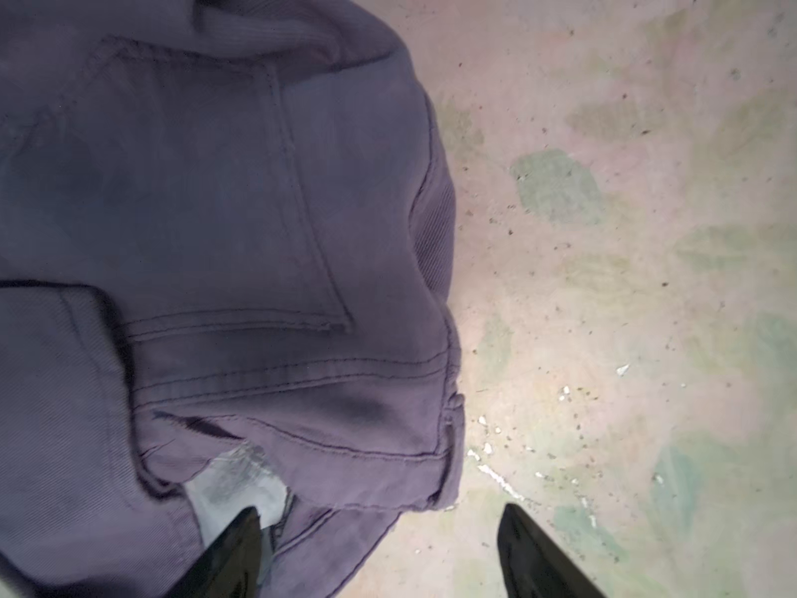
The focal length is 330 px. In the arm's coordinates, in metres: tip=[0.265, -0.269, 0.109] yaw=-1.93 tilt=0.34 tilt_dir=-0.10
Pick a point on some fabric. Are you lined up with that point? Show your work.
Fabric: at (183, 190)
Spot straight below the gripper: (386, 430)
Offset right in the picture ≈ -0.081 m
Offset up in the picture ≈ 0.094 m
Picture right, in the arm's axes = (cos(yaw), sin(yaw)) = (cos(-1.93), sin(-1.93)) = (-0.352, -0.936)
Picture up, in the arm's axes = (-sin(yaw), cos(yaw)) = (0.936, -0.352)
Move = offset right × picture right + offset up × picture up = -0.081 × (-0.352, -0.936) + 0.094 × (0.936, -0.352) = (0.116, 0.043) m
New position = tip + move = (0.265, -0.269) + (0.116, 0.043) = (0.381, -0.226) m
Length of the move = √(0.116² + 0.043²) = 0.124 m
Lined up (within 0.02 m)? 0.124 ≥ 0.02, so no
